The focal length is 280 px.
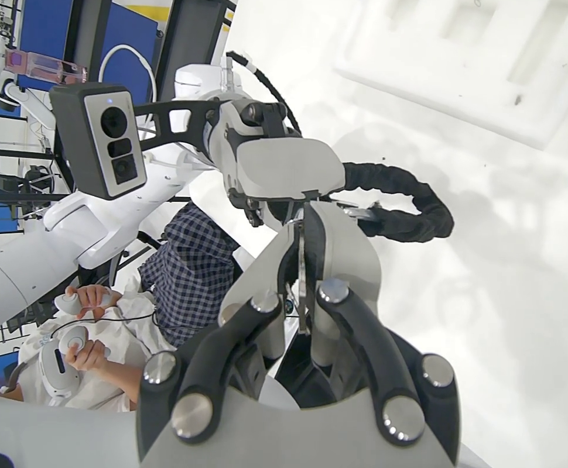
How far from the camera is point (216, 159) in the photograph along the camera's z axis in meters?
0.230

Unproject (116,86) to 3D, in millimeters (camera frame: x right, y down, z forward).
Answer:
(-101, -89, 168)

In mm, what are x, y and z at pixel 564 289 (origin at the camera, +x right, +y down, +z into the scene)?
(316, 65, 275)

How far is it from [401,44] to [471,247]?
286 mm

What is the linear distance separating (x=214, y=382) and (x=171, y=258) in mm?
728

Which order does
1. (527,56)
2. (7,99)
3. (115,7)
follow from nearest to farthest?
(527,56) < (115,7) < (7,99)

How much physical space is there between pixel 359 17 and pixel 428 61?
5.15 inches

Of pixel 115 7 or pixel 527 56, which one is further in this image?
pixel 115 7

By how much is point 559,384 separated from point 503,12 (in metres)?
0.436

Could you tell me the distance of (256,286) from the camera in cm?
9.9

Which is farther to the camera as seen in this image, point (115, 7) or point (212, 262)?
point (115, 7)

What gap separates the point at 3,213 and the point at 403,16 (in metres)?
5.649

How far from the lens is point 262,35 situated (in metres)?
0.542

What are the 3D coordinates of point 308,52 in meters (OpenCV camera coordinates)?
(0.040, -0.324, 0.475)

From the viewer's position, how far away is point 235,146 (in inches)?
7.16

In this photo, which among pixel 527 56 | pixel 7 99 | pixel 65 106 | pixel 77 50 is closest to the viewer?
pixel 65 106

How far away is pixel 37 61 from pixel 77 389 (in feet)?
3.051

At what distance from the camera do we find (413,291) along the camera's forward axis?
393mm

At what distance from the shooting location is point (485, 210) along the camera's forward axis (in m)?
0.324

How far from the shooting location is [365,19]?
37.0cm

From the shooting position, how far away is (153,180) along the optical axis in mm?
357

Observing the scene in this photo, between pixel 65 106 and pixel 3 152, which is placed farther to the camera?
pixel 3 152

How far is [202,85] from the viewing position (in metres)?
0.289
